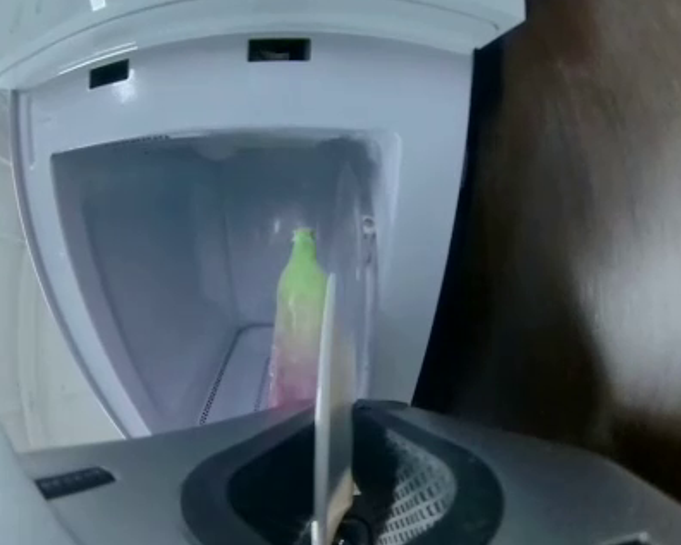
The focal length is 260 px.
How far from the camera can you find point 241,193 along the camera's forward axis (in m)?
0.34

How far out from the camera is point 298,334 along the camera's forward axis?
0.399ft

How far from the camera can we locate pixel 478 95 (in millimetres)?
102

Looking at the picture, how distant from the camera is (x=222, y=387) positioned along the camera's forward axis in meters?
0.30

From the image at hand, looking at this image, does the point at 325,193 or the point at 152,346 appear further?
the point at 325,193

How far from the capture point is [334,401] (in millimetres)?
97

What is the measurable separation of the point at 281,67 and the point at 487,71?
0.305ft

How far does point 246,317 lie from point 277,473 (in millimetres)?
380

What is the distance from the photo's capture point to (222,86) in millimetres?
85

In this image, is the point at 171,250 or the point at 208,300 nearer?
the point at 171,250

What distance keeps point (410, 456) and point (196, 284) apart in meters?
0.30

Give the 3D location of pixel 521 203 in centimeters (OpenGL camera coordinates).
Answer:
(7.1, 2.7, -8.7)

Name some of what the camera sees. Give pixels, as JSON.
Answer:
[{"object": "plate", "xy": [322, 367]}]

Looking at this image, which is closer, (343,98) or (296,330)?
(343,98)

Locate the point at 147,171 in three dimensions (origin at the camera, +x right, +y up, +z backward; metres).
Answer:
(-0.153, 0.079, -0.170)

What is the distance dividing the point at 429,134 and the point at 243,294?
0.38 metres

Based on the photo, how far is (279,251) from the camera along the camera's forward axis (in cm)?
38.8

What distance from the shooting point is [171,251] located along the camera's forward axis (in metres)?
0.23
